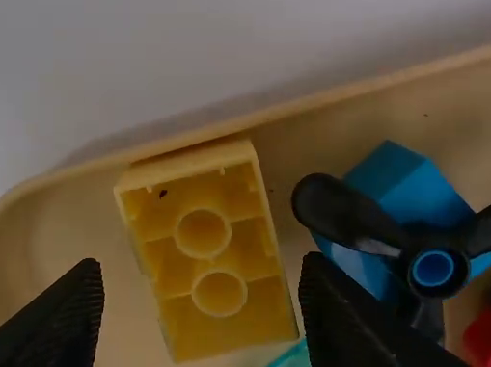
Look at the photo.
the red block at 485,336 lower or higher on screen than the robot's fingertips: lower
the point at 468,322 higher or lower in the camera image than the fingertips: lower
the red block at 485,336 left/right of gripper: right
